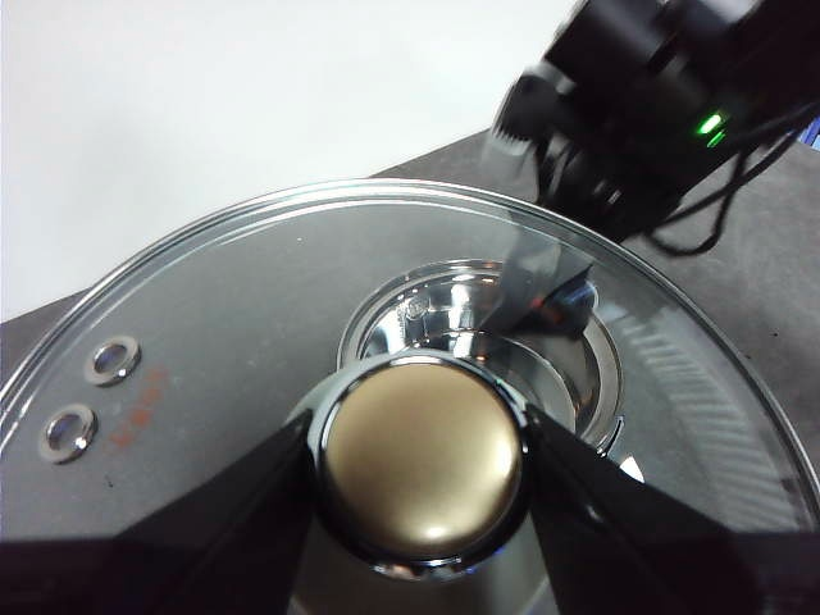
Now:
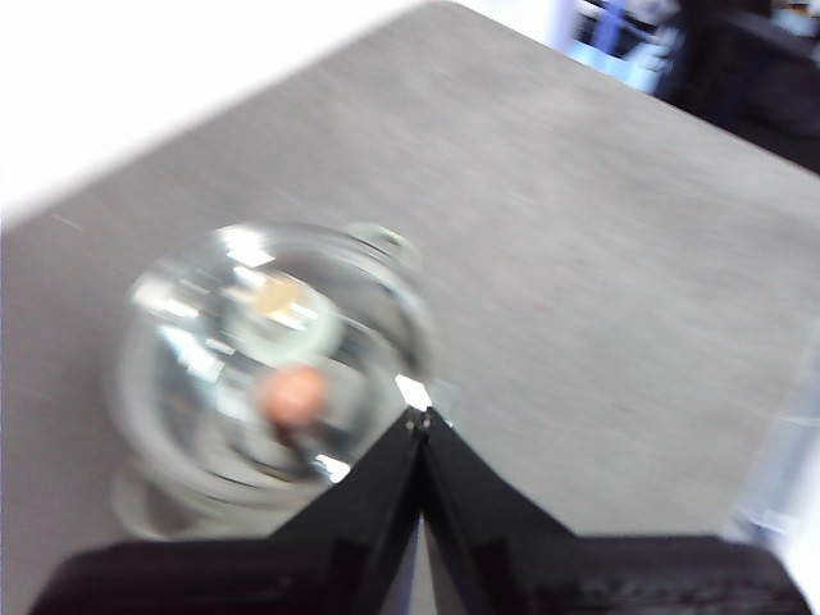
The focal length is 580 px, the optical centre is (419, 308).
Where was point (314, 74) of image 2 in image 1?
hidden
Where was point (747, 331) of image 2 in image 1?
out of view
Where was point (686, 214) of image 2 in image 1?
out of view
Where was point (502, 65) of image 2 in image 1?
hidden
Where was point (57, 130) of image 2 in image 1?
[300, 160]
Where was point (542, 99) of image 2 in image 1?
hidden
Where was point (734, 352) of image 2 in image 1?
out of view
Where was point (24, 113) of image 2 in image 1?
[280, 144]
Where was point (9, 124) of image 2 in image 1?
[268, 152]
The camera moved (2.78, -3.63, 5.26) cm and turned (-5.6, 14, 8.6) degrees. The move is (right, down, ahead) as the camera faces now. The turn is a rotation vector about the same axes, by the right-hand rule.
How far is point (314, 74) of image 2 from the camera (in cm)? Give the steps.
In image 1: hidden, so can't triangulate
Depth ≈ 88.5 cm
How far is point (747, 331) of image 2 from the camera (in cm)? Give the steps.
In image 1: out of view, so can't triangulate
Depth ≈ 64.1 cm
